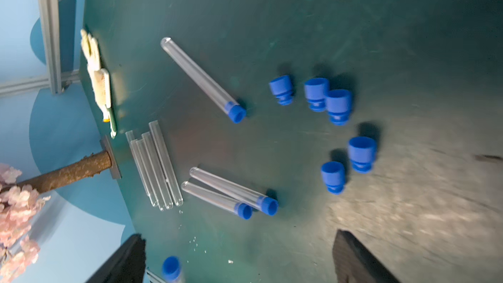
The blue stopper at (316, 87) — how much sideways and how much up or down to line up, in mm? Roughly is fine. Use a full sentence.
To center the blue stopper at (316, 87) on the tool axis, the gripper moves 54 mm to the right and 29 mm up.
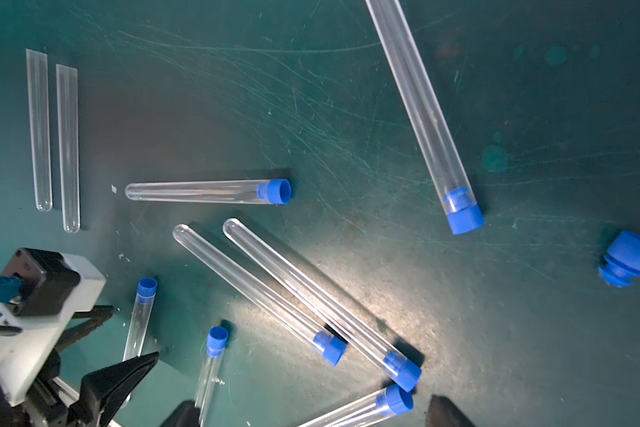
The blue stopper at (633, 256) — how much sideways and how much up or down to line up, in mm? Roughly is fine. Use a full sentence.
To center the blue stopper at (633, 256) on the tool axis, the gripper moves 134 mm to the right and 25 mm up.
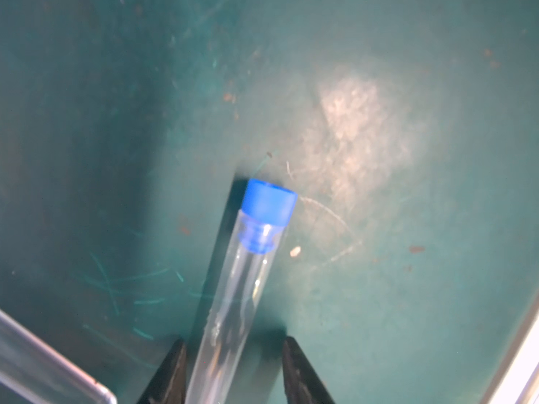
The blue stopper at (268, 200) — how much sideways and how much up or down to line up, in mm? Roughly is fine. Use a full sentence.
To center the blue stopper at (268, 200) on the tool axis, the gripper moves 10 mm to the right and 52 mm up.
